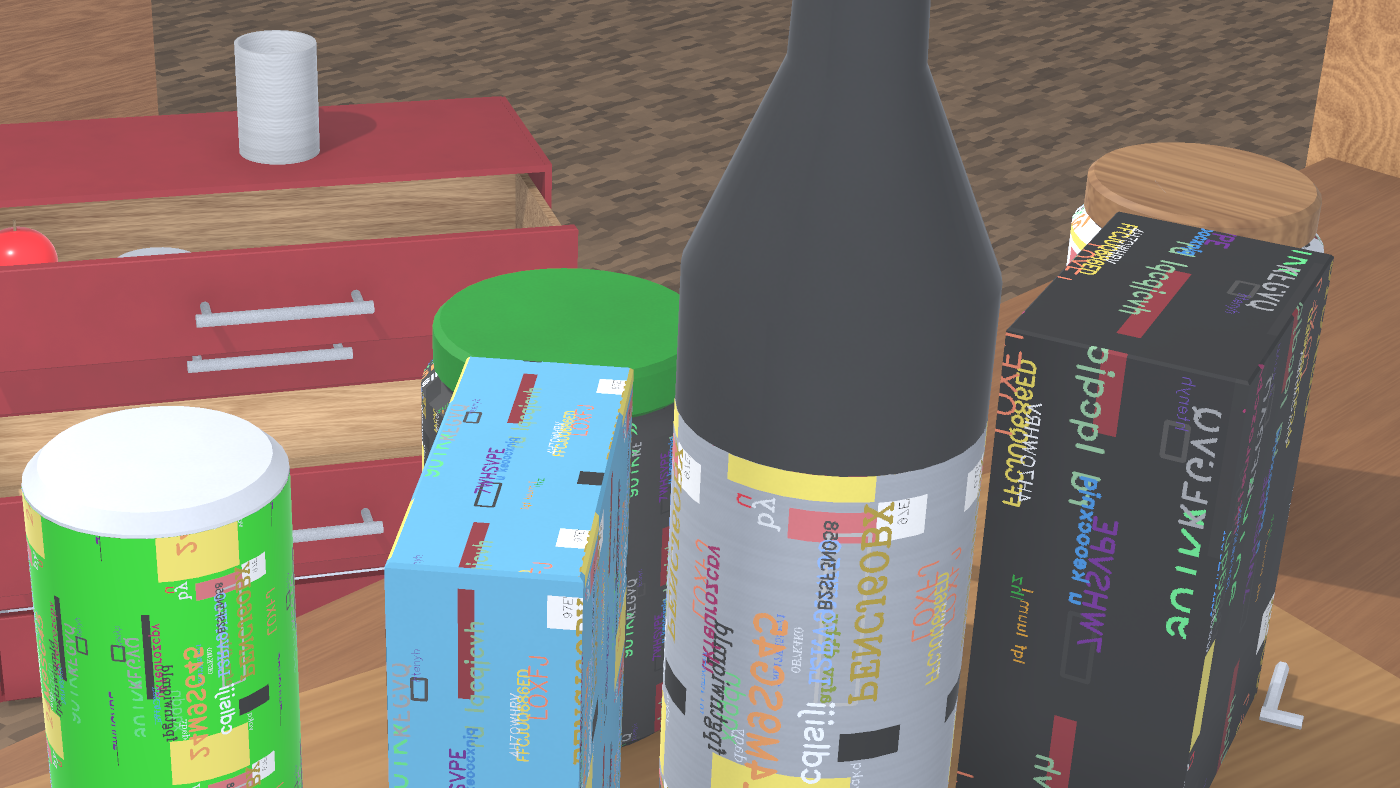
1. How far does the box located at (x=1138, y=508) lie from the point of view of this shot? A rough figure will do. Tell me briefly.
Maybe 24 inches.
2. Estimate how far from the lens the hex key located at (x=1274, y=701) is. A rough figure will do. Tell me briefly.
28 inches from the camera.
3. Looking at this photo, what's the depth of point (x=1229, y=230)? A rough figure will do. Tell me briefly.
The depth is 30 inches.
4. Point (x=303, y=500): less than 200 inches from camera?
yes
5. What's the distance to point (x=1317, y=621) from the camera position? A rough figure will do. Tell me briefly.
About 30 inches.
6. In this image, is point (x=810, y=159) over 10 inches away from the camera?
yes
7. the camera and point (x=1223, y=623) more than 10 inches apart?
yes
8. In the actual world, the hex key located at (x=1274, y=701) is how far from point (x=1223, y=623)? A rough figure will do. Tell me briefly.
Around 4 inches, point to point.
